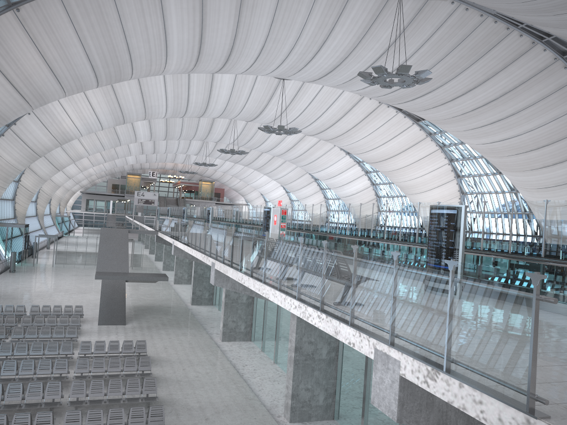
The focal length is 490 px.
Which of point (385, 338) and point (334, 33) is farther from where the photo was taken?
point (334, 33)

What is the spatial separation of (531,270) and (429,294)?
5724 mm

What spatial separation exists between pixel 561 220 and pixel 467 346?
7841mm

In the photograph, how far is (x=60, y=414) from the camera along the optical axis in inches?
583

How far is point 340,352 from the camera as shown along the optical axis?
16.1 metres

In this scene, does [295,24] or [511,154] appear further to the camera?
[511,154]

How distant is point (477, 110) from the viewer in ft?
122

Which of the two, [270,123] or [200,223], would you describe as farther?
[270,123]

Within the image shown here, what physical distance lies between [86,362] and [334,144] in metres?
44.7

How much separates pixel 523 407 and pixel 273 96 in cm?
4557

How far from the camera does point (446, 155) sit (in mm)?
53018

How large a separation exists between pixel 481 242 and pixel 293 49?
21.9 m

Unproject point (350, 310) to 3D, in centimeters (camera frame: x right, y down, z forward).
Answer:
(88, 129, 645)

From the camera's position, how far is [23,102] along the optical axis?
27.9 metres

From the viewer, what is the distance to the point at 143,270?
51.7m

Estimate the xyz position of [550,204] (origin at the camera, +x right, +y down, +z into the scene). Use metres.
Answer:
(6.00, -0.18, 11.02)

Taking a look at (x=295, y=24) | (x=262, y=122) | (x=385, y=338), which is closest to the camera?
(x=385, y=338)

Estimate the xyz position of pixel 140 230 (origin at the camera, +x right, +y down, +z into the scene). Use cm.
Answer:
(-936, 118, 3224)

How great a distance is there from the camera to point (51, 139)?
44.1 metres

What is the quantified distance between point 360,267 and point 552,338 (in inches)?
110

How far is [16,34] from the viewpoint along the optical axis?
23.7m

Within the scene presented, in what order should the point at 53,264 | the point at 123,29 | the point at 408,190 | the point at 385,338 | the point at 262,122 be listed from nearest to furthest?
the point at 385,338 → the point at 123,29 → the point at 53,264 → the point at 262,122 → the point at 408,190

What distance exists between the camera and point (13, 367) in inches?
657
